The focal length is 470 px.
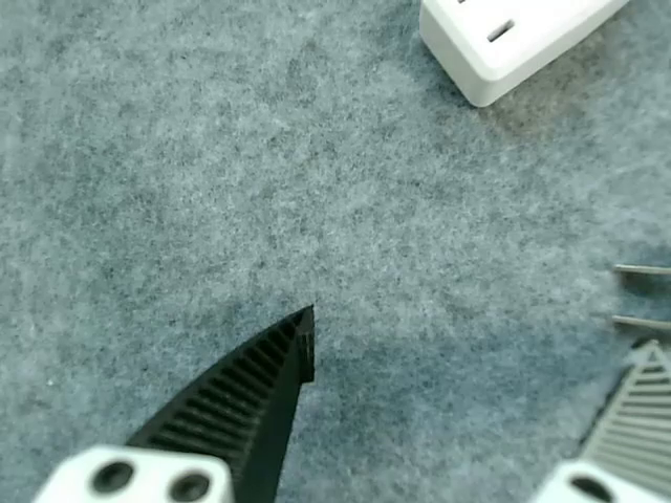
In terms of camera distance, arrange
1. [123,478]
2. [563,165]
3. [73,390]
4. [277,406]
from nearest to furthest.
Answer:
[123,478]
[277,406]
[563,165]
[73,390]

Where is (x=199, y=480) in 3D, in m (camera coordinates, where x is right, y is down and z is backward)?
(-0.021, 0.035, -0.073)

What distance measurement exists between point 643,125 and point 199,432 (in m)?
0.124

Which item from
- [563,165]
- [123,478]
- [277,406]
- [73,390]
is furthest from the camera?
[73,390]

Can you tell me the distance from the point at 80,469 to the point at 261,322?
0.070m

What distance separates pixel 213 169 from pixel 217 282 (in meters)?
0.034

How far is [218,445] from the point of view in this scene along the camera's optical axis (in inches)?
3.32

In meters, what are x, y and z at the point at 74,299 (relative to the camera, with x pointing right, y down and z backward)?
(-0.082, 0.015, -0.151)

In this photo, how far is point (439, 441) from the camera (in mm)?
125

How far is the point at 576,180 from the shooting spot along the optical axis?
12.1cm

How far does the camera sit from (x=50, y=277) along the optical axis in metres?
0.153

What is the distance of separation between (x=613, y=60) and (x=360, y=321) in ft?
0.308

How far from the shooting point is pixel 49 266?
15.4 centimetres

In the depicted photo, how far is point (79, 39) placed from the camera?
0.156 metres

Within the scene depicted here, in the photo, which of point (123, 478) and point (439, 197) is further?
point (439, 197)

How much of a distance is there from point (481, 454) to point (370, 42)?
0.115 meters

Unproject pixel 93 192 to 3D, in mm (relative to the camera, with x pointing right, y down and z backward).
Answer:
(-76, -19, -151)

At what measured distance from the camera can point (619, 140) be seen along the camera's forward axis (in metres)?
0.119

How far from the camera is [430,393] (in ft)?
0.415

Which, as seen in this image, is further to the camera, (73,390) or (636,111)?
(73,390)

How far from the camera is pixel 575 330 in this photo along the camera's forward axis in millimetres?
119

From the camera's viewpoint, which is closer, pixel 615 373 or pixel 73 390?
pixel 615 373
